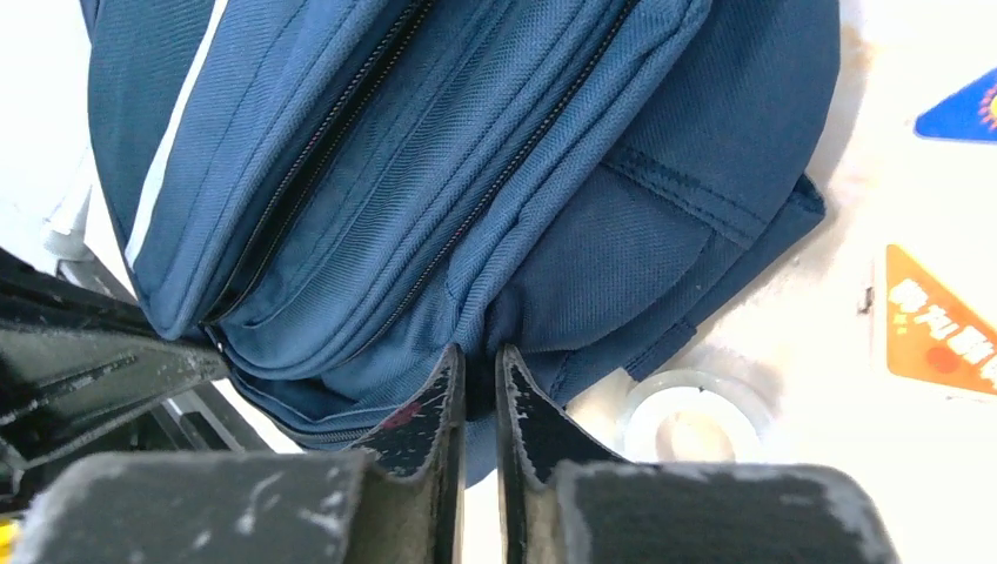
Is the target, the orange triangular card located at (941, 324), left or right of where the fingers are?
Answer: Right.
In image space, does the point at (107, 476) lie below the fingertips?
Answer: Yes.
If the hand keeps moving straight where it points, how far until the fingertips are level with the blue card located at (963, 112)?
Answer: The blue card located at (963, 112) is 2.6 cm ahead.
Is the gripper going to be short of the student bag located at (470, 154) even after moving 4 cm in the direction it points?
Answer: No
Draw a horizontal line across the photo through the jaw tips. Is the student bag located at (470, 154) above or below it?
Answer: In the photo, the student bag located at (470, 154) is above the jaw tips.
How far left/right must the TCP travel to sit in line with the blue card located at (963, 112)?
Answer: That's 11.3 cm right.
